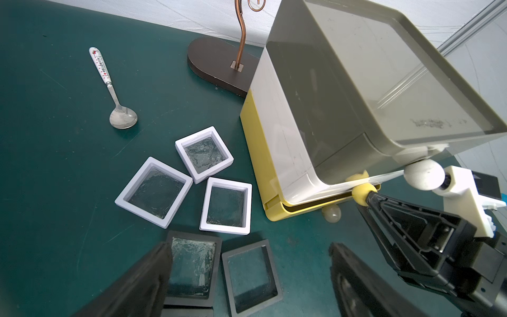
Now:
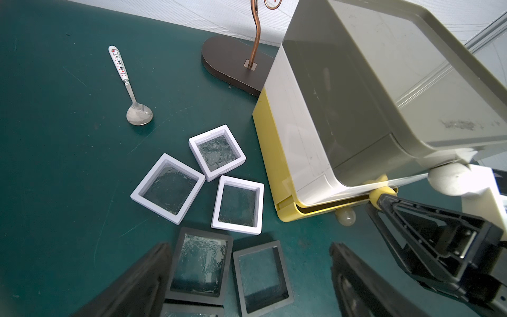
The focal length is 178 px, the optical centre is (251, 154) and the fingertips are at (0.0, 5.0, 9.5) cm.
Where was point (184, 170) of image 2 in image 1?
[171, 173]
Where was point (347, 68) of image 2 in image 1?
[325, 70]
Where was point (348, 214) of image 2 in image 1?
[333, 211]
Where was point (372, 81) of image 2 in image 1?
[348, 83]
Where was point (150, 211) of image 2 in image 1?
[136, 216]
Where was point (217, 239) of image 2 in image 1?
[206, 241]
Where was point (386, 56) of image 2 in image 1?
[363, 58]
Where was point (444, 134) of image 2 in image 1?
[414, 133]
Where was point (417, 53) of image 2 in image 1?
[393, 56]
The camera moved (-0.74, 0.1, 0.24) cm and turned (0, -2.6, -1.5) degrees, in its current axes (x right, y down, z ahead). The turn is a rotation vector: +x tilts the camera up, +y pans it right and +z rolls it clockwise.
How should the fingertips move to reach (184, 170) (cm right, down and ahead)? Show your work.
Same point in image 1: (171, 173)
Lens distortion: small
Corrected for the turn = (171, 173) rotated by (0, 2.6, 1.5) degrees = (180, 171)
Disparity in x = 180 - 184 = -4 px, too small to triangulate
Depth ≈ 26.1 cm
Right of the camera = (x - centre x) * depth / focal length = (184 - 251) * 26.1 / 178 = -9.8 cm
Down from the camera = (y - centre y) * depth / focal length = (170 - 154) * 26.1 / 178 = 2.3 cm
From the fingertips = (right, down, depth) - fingertips = (-9.8, 2.3, 26.1) - (0.0, 5.0, 9.5) = (-9.8, -2.7, 16.6) cm
Between the fingers? no
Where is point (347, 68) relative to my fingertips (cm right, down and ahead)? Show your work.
Same point in image 1: (325, 70)
Lens distortion: small
Corrected for the turn = (325, 70) rotated by (0, 2.6, 1.5) degrees = (337, 70)
Disparity in x = 337 - 347 = -10 px
Pixels from centre = 337 - 251 = 86 px
Depth = (focal length * move right - pixels from centre * move ahead) / disparity = (178 * (-0.74) - 86 * 0.24) / (-10) = (-131.72 - 20.64) / (-10) = -152.36 / (-10) = 15.2 cm
Right of the camera ≈ 8.2 cm
Down from the camera ≈ -6.9 cm
From the fingertips = (right, down, depth) - fingertips = (8.2, -6.9, 15.2) - (0.0, 5.0, 9.5) = (8.2, -11.9, 5.7) cm
Between the fingers? no
